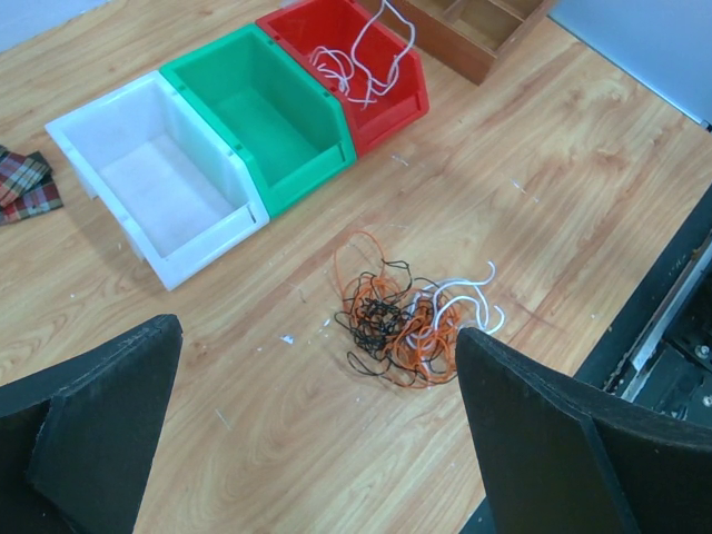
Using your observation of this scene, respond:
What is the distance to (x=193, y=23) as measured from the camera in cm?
59.8

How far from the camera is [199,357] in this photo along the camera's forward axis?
1.418ft

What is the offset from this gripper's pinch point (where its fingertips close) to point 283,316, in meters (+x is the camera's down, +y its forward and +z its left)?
(0.028, 0.316, 0.059)

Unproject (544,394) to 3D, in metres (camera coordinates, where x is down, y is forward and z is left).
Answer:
(0.024, 0.094, -0.036)

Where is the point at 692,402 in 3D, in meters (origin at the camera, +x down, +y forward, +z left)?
(0.137, 0.508, -0.339)

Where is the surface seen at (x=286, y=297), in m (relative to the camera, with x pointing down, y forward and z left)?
(0.030, 0.473, 0.070)

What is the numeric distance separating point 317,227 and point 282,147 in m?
0.107

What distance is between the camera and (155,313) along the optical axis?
0.441 metres

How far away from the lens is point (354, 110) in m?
0.578

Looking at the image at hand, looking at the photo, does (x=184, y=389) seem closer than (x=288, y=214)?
Yes

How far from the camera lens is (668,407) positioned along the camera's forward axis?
50.4cm

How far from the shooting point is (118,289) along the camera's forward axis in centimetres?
44.2

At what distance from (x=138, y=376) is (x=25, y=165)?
0.468m

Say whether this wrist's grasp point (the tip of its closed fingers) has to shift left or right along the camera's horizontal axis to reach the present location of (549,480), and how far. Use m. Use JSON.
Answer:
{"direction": "right", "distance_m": 0.048}

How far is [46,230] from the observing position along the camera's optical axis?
450 millimetres

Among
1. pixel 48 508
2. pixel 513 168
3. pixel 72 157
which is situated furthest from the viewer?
pixel 513 168

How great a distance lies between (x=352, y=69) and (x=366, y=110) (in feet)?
0.205

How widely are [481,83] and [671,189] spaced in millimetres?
274

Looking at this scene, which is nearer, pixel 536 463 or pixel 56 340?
pixel 536 463

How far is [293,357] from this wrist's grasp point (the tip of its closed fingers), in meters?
0.312

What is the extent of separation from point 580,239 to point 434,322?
232 millimetres

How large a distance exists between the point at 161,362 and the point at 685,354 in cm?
57.0

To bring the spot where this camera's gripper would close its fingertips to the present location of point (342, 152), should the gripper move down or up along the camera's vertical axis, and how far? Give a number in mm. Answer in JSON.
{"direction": "up", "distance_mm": 140}

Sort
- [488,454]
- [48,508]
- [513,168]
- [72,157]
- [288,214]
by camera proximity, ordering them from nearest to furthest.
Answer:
[48,508]
[488,454]
[72,157]
[288,214]
[513,168]

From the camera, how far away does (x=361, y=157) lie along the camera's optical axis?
0.561 metres

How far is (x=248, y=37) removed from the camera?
1.660 feet
